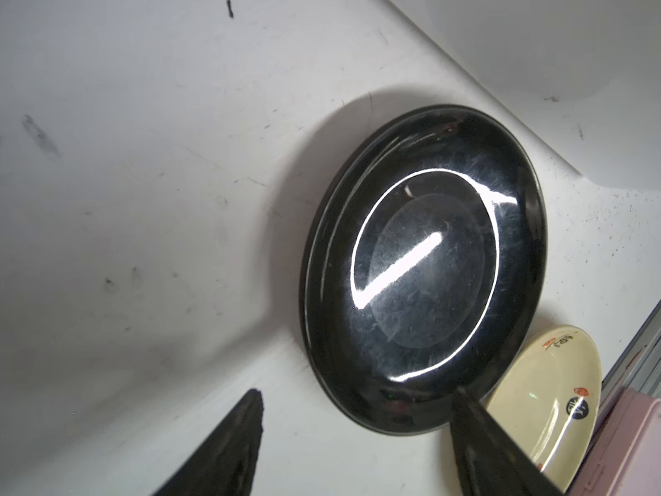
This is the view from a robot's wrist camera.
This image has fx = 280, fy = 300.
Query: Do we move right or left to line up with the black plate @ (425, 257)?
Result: right
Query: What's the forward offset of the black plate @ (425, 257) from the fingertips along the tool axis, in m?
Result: 0.062 meters
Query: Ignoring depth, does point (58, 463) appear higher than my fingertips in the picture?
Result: no
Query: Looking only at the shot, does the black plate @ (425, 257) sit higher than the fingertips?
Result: yes
